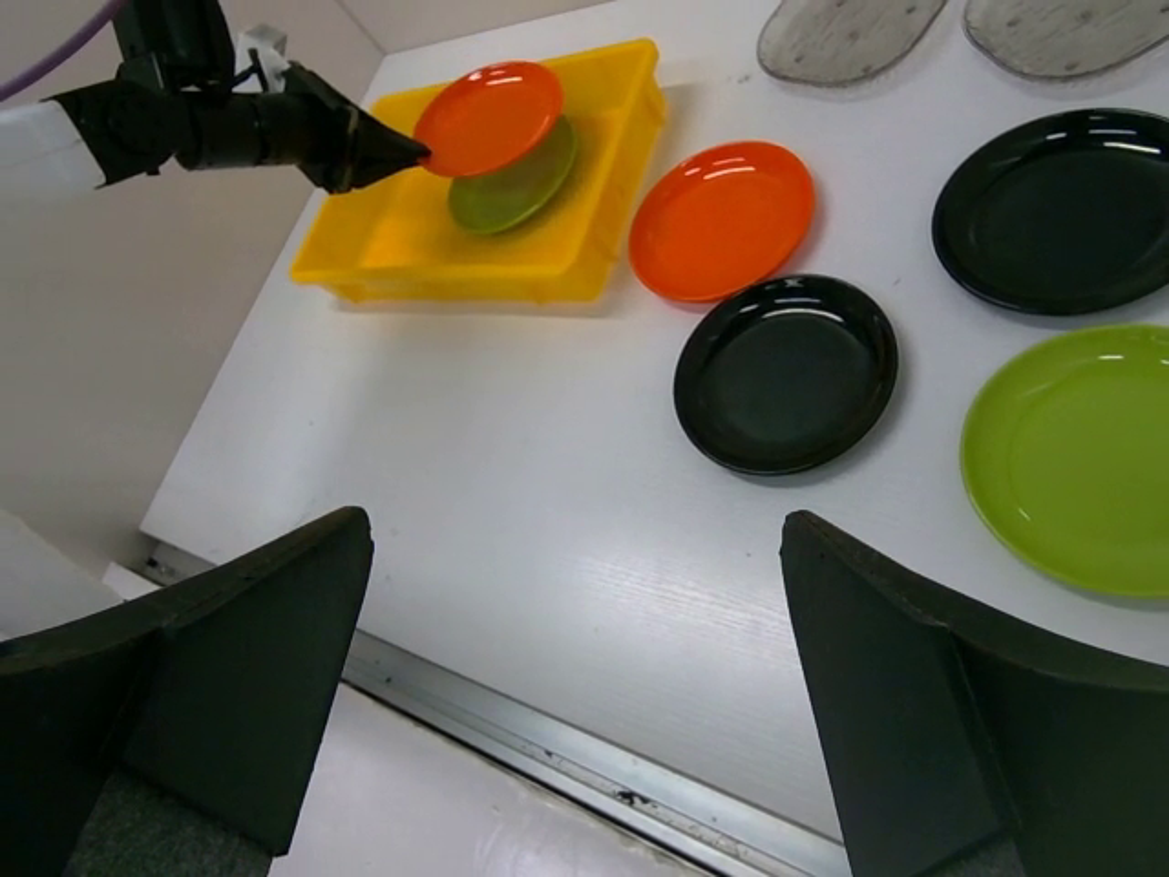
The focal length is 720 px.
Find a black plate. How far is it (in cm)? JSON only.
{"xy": [786, 379], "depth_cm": 48.8}
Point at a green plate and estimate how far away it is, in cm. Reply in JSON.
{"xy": [494, 201], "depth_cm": 68.7}
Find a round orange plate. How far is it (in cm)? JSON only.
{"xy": [494, 114], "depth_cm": 67.6}
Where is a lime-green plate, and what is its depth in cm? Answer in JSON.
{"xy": [1065, 439], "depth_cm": 39.3}
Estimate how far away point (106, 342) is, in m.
0.75
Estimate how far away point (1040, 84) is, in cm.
49.2
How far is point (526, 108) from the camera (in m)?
0.66
